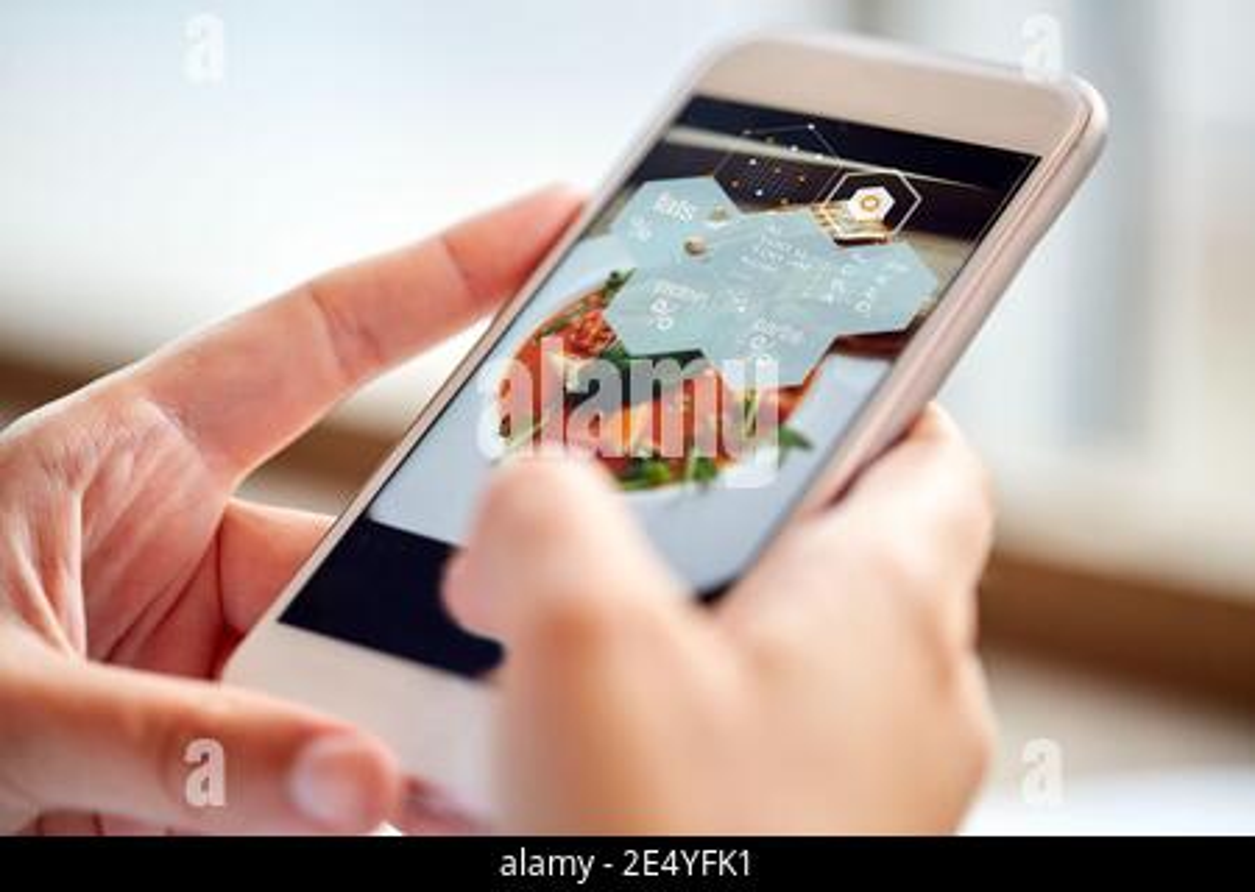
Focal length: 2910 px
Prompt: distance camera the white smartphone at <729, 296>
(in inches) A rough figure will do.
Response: 15

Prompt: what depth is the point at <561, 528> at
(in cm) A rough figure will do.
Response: 29

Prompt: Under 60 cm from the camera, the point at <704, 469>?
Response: yes

